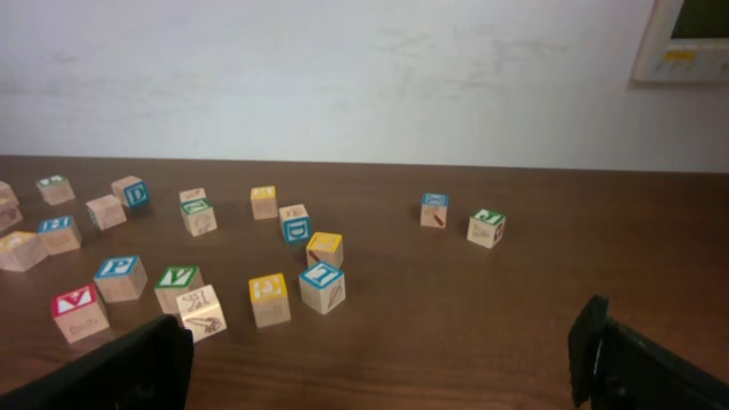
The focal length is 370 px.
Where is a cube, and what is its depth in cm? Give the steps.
Location: (322, 278)
Edge pixels: (303, 301), (341, 272)
Size in the image = sqrt((341 - 303)**2 + (301 - 272)**2) = 48 px
True size ~ 4.4 cm
Depth = focal length * true size / size in the image = 370 * 4.4 / 48 = 33.9 cm
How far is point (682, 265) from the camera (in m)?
0.382
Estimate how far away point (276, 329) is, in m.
0.318
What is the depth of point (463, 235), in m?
0.440
